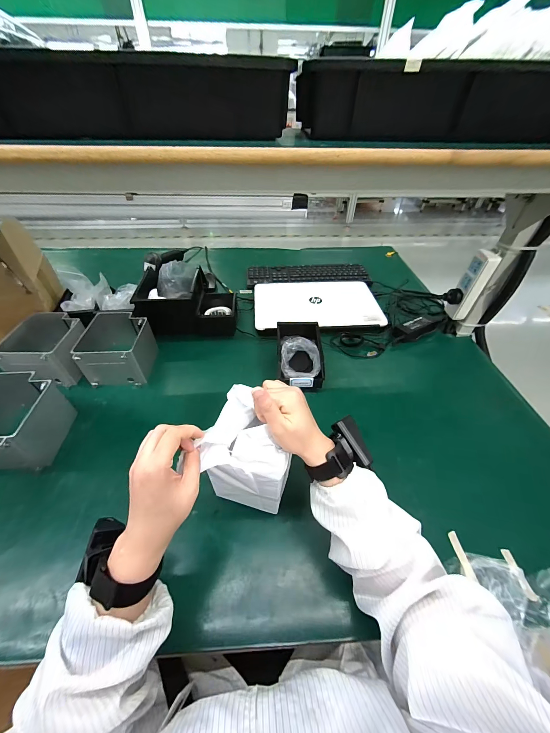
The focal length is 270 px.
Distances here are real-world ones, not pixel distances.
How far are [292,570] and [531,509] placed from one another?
0.386 meters

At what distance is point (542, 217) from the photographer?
1.680 feet

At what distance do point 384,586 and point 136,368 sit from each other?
576mm

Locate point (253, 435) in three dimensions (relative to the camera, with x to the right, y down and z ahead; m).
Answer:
(-0.028, 0.089, 0.354)

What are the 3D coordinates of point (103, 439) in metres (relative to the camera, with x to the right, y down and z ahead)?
(-0.343, 0.145, 0.548)

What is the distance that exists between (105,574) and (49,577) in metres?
0.223

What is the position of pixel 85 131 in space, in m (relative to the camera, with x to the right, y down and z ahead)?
(-0.279, -0.346, 0.403)

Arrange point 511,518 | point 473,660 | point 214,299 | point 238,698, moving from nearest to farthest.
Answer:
point 473,660, point 238,698, point 511,518, point 214,299

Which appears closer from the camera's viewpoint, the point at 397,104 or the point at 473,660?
the point at 473,660

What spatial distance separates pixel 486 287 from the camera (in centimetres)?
65.1

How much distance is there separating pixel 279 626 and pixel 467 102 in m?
0.725

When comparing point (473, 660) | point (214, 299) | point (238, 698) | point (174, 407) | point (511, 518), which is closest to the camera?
point (473, 660)

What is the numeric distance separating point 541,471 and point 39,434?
86.3cm

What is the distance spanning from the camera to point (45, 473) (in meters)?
0.500

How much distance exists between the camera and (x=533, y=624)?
0.354 metres

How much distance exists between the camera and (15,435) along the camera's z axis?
44.1 centimetres

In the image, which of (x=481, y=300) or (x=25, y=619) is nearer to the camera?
(x=25, y=619)

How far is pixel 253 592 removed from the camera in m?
0.379

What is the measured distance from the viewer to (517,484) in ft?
1.496

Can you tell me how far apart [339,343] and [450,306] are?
0.296 metres

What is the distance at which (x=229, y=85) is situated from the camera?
1.226 ft

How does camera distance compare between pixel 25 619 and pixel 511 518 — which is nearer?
pixel 25 619

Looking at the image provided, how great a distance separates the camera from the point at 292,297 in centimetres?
86.9
